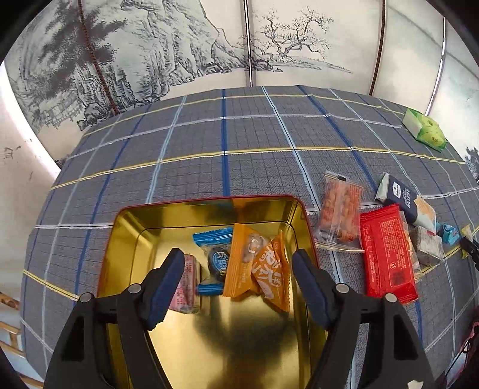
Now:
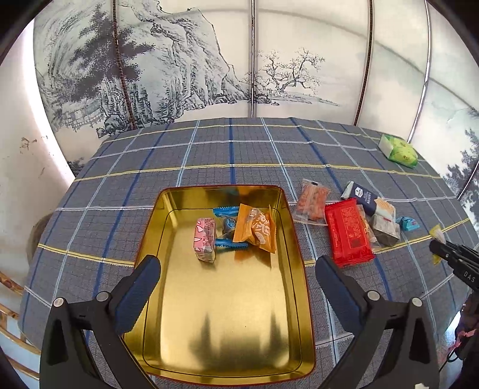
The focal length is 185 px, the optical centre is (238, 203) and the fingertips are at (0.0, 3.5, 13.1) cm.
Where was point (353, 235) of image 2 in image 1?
[396, 265]
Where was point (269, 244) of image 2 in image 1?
[280, 299]
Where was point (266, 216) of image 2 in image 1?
[275, 251]
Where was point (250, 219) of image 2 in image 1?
[250, 258]
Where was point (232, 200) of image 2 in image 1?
[223, 215]
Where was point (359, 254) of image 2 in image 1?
[401, 294]
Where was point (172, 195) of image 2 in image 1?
[135, 216]
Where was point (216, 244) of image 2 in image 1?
[200, 293]
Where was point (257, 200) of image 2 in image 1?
[261, 210]
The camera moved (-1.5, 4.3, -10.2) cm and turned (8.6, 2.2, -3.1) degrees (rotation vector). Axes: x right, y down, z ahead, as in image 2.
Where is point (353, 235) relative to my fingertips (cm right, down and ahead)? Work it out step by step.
Match in image 1: (396, 265)
Lens distortion: too large to triangulate
Estimated depth ≈ 22.1 cm
Right of the camera ≈ 16.3 cm
Down from the camera ≈ 4.5 cm
Offset = (right, down, depth) − fingertips = (16.3, 4.5, 22.1) − (0.0, 3.5, 13.1) = (16.3, 1.0, 9.0) cm
Between the fingers? no
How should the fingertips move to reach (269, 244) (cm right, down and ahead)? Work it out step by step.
Match in image 1: (280, 299)
Lens distortion: too large to triangulate
Estimated depth ≈ 21.7 cm
Right of the camera ≈ 3.8 cm
Down from the camera ≈ 4.9 cm
Offset = (right, down, depth) − fingertips = (3.8, 4.9, 21.7) − (0.0, 3.5, 13.1) = (3.8, 1.4, 8.6) cm
Between the fingers? no
